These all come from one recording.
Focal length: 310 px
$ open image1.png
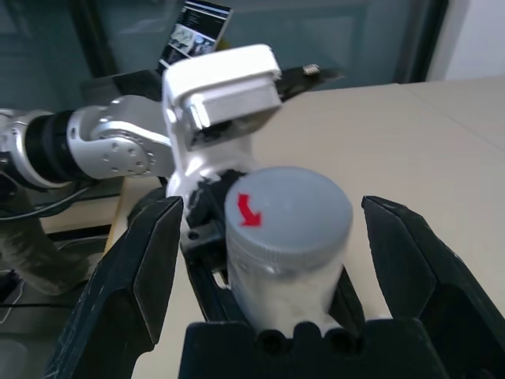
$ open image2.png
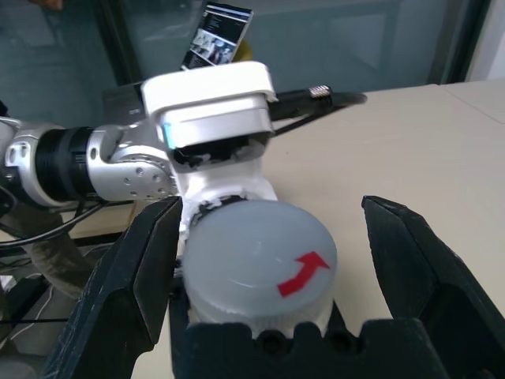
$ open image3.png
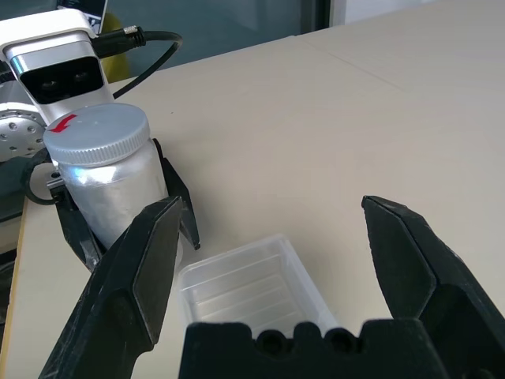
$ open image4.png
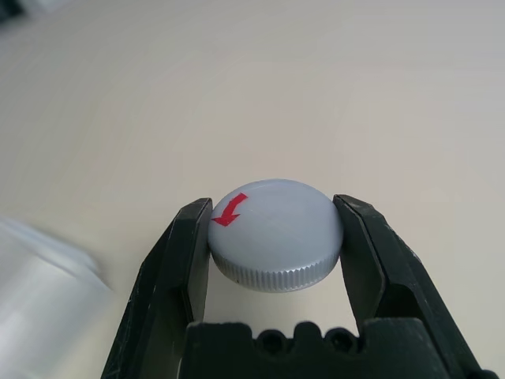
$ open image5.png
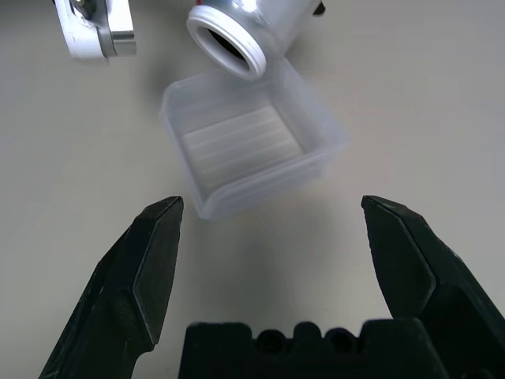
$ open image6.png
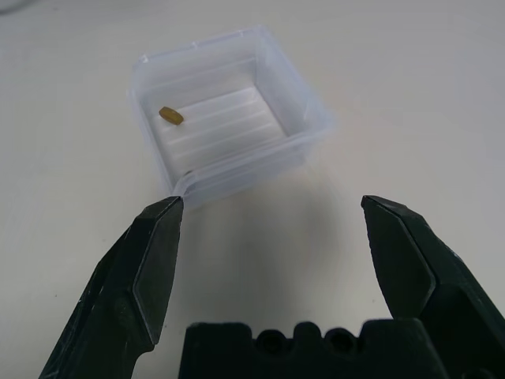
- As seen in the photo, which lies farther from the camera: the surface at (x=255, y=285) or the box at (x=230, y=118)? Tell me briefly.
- The box at (x=230, y=118).
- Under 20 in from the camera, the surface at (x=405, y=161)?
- yes
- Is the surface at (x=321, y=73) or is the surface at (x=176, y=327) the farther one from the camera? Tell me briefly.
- That would be the surface at (x=321, y=73).
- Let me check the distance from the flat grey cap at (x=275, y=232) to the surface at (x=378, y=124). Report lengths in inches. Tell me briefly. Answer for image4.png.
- Close to 9.2 in.
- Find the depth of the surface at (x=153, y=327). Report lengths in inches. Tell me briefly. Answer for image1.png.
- The surface at (x=153, y=327) sits about 3.4 in away.
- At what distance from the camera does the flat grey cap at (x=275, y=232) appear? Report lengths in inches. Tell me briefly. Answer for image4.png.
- The depth is 4.3 in.
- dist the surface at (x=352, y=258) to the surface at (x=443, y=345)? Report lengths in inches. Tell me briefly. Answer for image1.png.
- Around 10.3 in.
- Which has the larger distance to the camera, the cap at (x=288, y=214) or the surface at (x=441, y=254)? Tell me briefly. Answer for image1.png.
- That would be the cap at (x=288, y=214).
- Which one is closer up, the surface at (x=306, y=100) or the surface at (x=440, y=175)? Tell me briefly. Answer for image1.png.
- That's the surface at (x=440, y=175).
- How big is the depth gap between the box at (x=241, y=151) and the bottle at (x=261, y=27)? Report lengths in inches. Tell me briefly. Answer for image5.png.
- That's about 3.6 in.
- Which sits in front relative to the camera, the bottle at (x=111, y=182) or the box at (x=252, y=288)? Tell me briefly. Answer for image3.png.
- The bottle is the nearer one.
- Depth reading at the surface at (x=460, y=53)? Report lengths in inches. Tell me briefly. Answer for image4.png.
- That's 14.0 in.
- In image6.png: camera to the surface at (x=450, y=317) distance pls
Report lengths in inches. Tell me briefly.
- It's 3.0 in away.
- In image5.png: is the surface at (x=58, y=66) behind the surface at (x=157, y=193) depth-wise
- yes
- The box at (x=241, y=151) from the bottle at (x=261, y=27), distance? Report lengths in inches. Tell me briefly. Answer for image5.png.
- Best guess: 4.1 in.
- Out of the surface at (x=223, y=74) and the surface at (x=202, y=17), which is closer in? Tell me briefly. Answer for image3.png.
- The nearer one is the surface at (x=223, y=74).
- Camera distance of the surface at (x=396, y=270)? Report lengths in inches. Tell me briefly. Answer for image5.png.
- 3.7 in from the camera.
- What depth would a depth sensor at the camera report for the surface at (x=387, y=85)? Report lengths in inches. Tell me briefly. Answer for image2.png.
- Depth: 51.5 in.
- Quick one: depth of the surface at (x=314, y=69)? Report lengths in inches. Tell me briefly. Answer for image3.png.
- That's 25.1 in.
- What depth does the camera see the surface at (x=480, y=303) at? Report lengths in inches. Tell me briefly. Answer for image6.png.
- 2.7 in or so.
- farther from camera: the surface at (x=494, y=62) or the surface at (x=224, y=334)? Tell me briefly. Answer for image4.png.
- The surface at (x=494, y=62) is further.
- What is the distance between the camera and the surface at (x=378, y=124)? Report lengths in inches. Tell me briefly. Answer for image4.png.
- Close to 11.7 in.
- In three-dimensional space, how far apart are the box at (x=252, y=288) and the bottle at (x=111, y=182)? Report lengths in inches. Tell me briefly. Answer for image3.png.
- It comes to 6.9 in.
